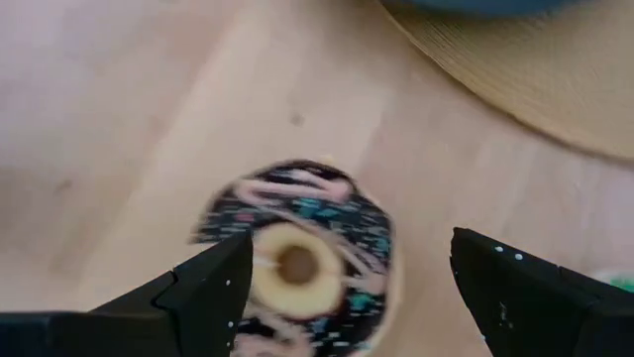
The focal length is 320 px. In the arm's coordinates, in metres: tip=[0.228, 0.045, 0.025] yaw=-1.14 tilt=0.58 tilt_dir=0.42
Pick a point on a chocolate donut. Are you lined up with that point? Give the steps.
Chocolate donut: pixel (298, 260)
Going straight down, the gripper lands at: (347, 239)
Offset right in the picture: about -0.018 m
Offset up in the picture: about -0.008 m
Picture right, in the arm's axes = (cos(yaw), sin(yaw)) = (cos(-1.14), sin(-1.14)) = (0.418, -0.909)
Picture up, in the arm's axes = (-sin(yaw), cos(yaw)) = (0.909, 0.418)
Move = offset right * picture right + offset up * picture up = -0.018 * (0.418, -0.909) + (-0.008) * (0.909, 0.418) = (-0.015, 0.013) m
Goal = tip + move = (0.228, 0.045) + (-0.015, 0.013) = (0.213, 0.058) m
Distance to move = sqrt((-0.015)^2 + 0.013^2) = 0.01985 m
Lined up (within 0.02 m)? 0.01985 < 0.02, so yes
